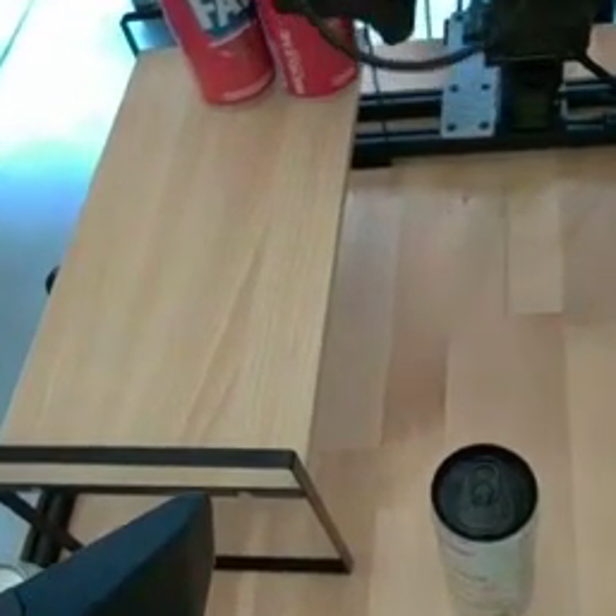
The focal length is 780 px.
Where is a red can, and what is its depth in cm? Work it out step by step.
Location: (209, 29)
Opposite edges: (174, 32), (252, 9)
Size in pixels = sqrt((252 - 174)^2 + (32 - 9)^2) = 81 px
True size: about 5.9 cm
Depth = focal length * true size / size in pixels = 780 * 5.9 / 81 = 56.8 cm
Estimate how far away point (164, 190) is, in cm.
56.2
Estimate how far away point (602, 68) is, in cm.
71.1
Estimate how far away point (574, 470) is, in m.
0.557
